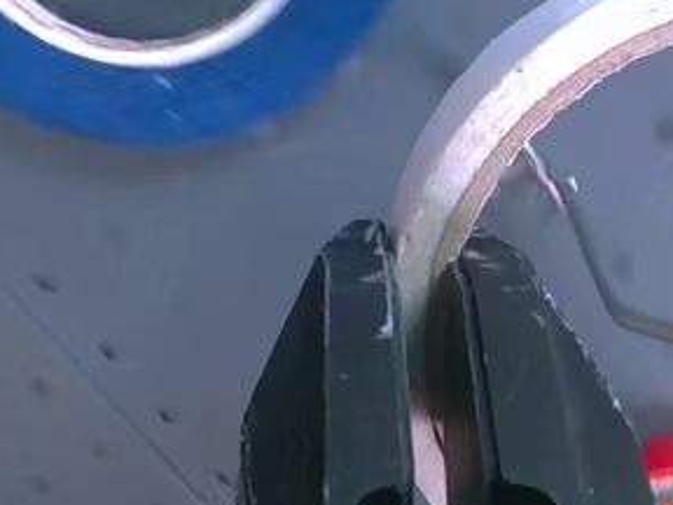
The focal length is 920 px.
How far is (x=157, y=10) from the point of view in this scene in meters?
0.201

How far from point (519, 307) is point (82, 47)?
5.17 inches

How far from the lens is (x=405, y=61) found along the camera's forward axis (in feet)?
0.665

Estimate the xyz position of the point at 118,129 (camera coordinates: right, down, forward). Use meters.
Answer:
(-0.048, -0.027, 0.205)

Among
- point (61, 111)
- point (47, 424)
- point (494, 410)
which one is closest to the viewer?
point (494, 410)

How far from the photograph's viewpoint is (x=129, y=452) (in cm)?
26.0

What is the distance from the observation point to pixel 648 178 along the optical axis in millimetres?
208

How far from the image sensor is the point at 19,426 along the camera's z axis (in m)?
0.260

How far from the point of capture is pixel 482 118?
0.338 ft

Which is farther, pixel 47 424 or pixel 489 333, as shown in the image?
pixel 47 424

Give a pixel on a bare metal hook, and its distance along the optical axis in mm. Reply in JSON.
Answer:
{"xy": [667, 330], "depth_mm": 224}

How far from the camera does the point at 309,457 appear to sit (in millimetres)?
83

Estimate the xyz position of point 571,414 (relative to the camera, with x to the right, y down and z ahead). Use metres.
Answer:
(0.022, 0.015, 0.087)

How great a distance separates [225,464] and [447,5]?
13.8cm

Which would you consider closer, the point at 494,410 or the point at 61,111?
the point at 494,410

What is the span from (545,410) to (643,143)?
13.4cm

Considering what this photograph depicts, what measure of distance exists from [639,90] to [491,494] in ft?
0.465

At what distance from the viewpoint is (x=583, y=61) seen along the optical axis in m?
0.099
